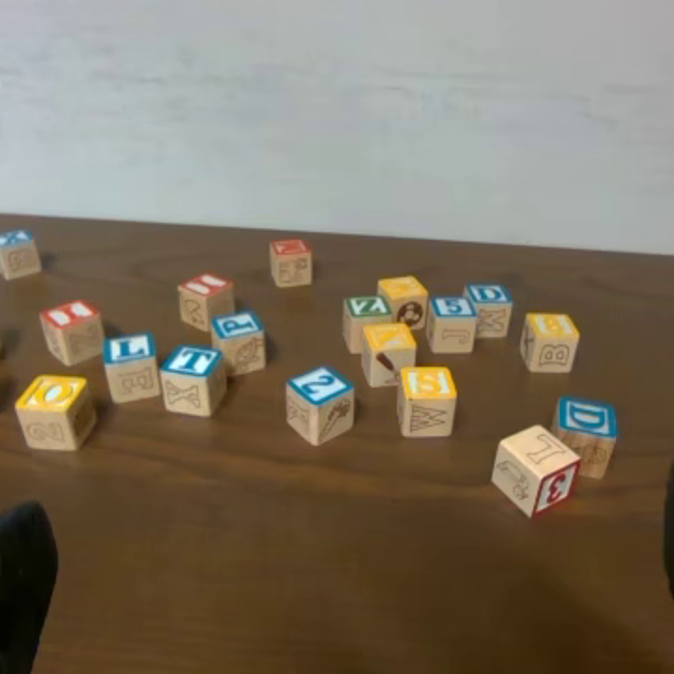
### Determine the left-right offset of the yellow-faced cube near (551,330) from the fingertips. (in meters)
Right 0.129 m.

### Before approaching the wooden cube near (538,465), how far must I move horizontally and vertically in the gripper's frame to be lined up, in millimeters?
Right 90 mm and down 114 mm.

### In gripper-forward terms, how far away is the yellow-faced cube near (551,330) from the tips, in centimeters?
30.1 cm.

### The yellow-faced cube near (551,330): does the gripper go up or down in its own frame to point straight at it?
Down.

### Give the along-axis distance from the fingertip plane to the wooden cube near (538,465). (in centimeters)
17.7 cm.

